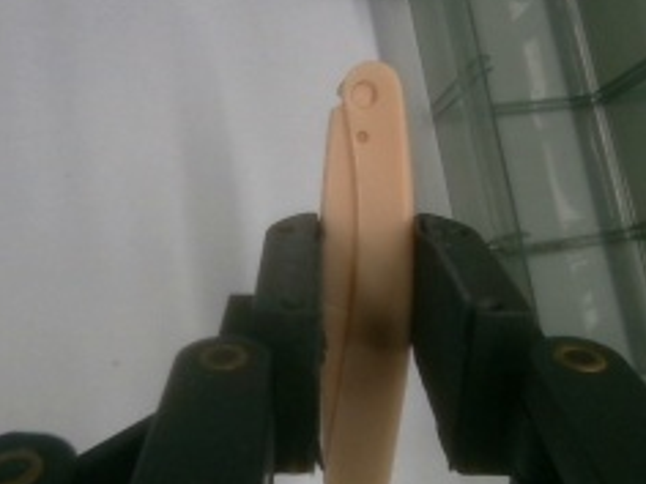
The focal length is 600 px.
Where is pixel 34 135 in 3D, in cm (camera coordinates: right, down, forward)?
(-8.7, -3.2, 17.6)

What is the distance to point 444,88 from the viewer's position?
18.3 cm

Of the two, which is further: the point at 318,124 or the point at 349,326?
the point at 318,124

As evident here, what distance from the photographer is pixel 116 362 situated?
17.1cm

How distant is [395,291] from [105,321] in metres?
0.12

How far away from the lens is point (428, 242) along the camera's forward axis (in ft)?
0.27

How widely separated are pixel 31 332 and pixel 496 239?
0.13 m

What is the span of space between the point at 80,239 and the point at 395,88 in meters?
0.12

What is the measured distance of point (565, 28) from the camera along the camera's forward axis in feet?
0.69

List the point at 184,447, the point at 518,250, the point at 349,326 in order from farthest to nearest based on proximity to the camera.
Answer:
the point at 518,250
the point at 349,326
the point at 184,447

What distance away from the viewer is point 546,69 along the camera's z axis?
20.7 cm

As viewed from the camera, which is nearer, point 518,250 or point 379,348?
point 379,348

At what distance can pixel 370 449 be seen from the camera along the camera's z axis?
0.301 feet

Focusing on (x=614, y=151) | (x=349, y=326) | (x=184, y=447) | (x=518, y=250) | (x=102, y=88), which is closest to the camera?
(x=184, y=447)

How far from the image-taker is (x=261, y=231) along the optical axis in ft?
0.60

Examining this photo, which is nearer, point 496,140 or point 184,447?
point 184,447

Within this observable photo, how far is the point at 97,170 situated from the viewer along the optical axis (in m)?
0.18

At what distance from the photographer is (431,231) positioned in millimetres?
85

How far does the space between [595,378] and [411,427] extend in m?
0.13

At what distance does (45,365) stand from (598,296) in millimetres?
173

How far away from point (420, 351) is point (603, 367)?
25mm

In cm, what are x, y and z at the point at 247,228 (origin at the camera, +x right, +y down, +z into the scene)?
(-2.3, -0.4, 18.3)

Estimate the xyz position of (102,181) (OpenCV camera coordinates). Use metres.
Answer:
(-0.066, -0.018, 0.177)
